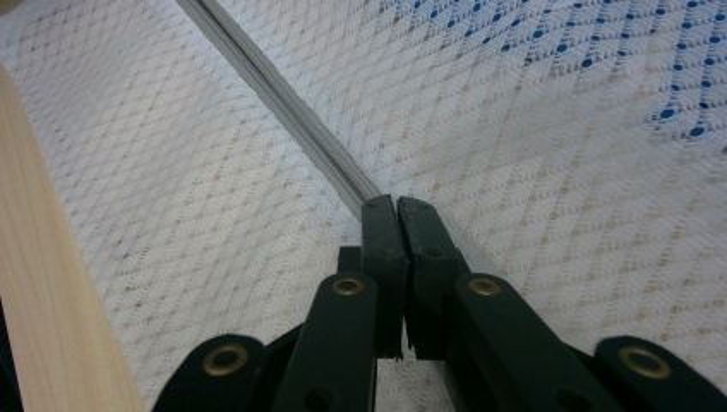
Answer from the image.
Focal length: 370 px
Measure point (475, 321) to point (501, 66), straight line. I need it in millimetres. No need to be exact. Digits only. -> 78
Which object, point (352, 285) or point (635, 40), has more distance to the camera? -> point (635, 40)
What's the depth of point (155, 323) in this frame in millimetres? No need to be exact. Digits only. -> 106
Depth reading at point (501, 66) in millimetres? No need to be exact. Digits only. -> 107
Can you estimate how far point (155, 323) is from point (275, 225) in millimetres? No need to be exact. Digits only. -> 44
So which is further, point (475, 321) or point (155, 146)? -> point (155, 146)
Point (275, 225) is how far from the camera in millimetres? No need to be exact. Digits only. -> 110
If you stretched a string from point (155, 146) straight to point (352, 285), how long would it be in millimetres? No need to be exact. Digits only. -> 109
